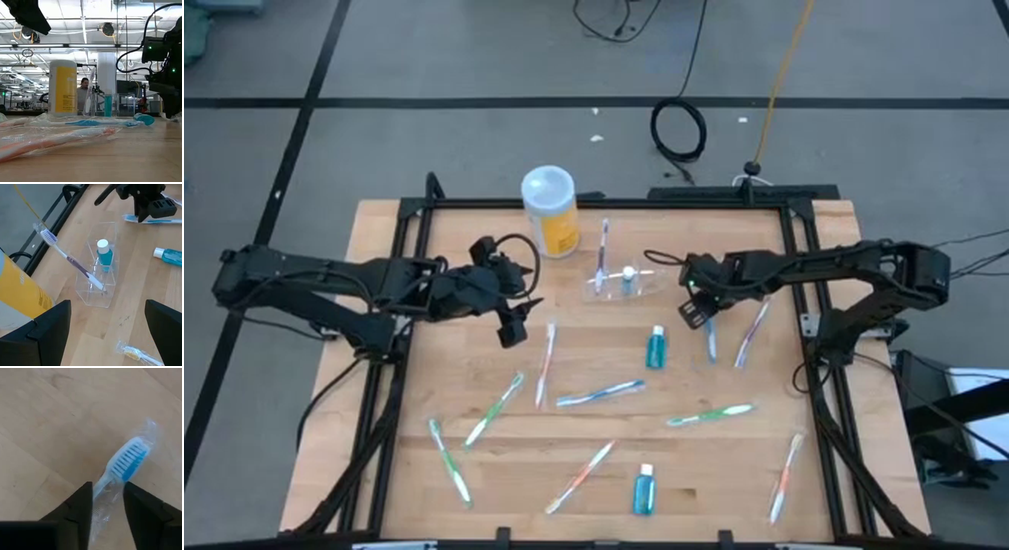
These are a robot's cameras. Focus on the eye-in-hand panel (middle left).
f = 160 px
how far ahead along the gripper direction is the small blue tube at column 104, row 260 Close to 25.2 cm.
Would the hand remain short of the purple-white toothbrush at column 70, row 260 following a 8.9 cm forward move along its axis? Yes
The purple-white toothbrush at column 70, row 260 is on the left or the right of the end effector? From what I can see, left.
